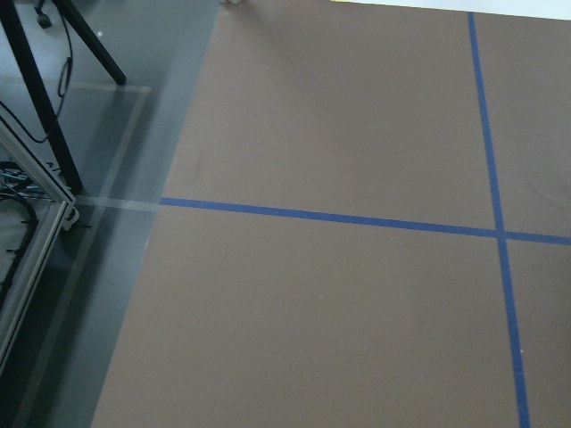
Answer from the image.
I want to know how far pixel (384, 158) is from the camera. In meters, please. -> 0.496m.
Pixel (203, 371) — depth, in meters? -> 0.402m.
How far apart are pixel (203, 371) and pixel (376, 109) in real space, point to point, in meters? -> 0.366m.
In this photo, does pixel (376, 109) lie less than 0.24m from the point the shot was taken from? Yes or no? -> No.
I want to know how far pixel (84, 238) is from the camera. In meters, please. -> 1.226m.
